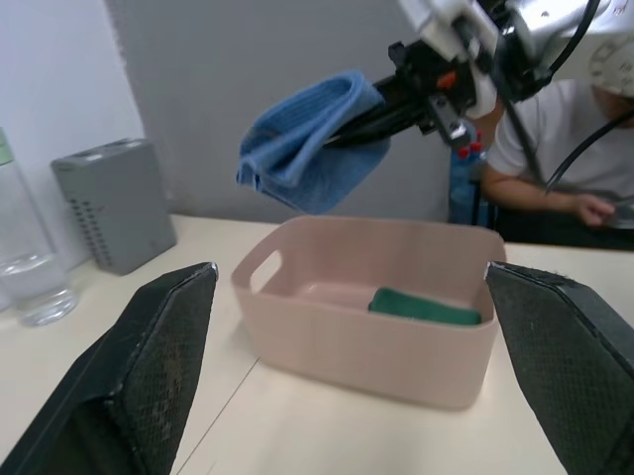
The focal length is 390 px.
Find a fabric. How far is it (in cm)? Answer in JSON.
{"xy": [287, 165], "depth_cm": 25.4}
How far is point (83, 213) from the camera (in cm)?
56.4
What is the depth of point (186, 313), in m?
0.079
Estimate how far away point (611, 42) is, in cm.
24.2
